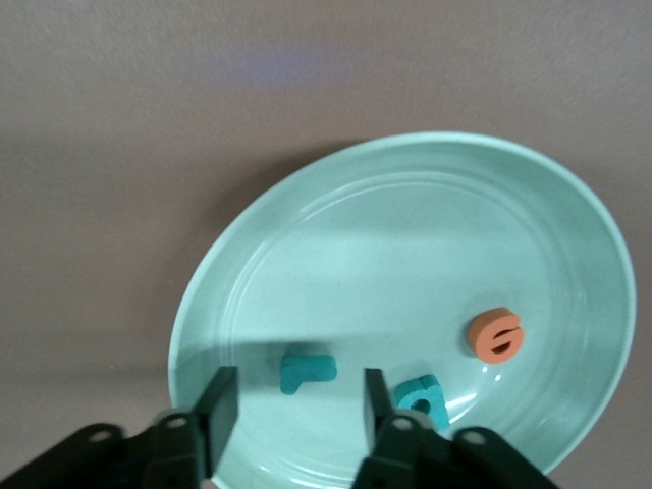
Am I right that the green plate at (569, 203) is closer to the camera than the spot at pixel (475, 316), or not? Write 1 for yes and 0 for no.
1
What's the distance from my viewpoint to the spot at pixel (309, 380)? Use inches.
approx. 7.0 inches
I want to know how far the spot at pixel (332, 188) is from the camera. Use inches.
approx. 6.0 inches
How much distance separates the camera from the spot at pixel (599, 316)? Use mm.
approx. 178 millimetres
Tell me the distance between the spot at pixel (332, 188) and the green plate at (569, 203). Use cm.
approx. 9.4 centimetres
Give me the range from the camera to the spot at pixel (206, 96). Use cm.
approx. 14.5 centimetres
